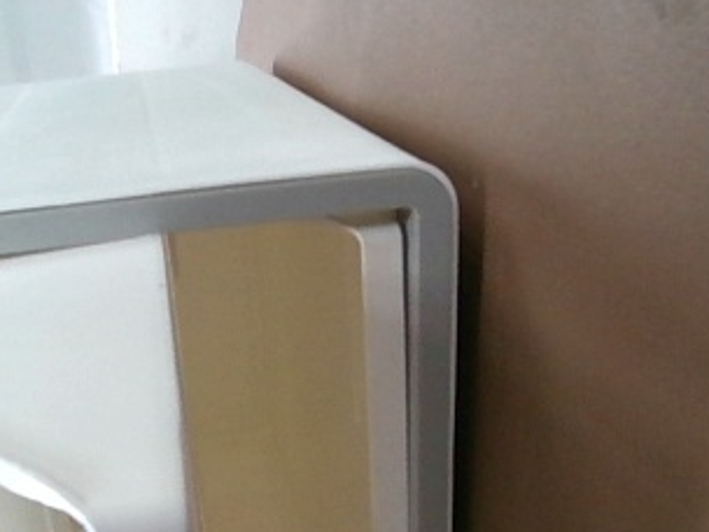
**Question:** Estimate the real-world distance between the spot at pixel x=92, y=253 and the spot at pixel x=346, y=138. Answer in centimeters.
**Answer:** approx 9.7 centimeters

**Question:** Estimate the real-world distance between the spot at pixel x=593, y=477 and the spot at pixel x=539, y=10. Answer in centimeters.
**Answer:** approx 10.9 centimeters

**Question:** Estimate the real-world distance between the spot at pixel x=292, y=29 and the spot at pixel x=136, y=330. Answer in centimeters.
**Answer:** approx 35.2 centimeters

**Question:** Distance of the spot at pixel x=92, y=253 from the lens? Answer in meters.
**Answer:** Maybe 0.231 meters.

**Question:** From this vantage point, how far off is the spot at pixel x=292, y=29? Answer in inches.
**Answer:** 19.8 inches from the camera.

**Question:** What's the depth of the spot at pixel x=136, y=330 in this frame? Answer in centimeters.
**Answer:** I'd estimate 18.1 centimeters.

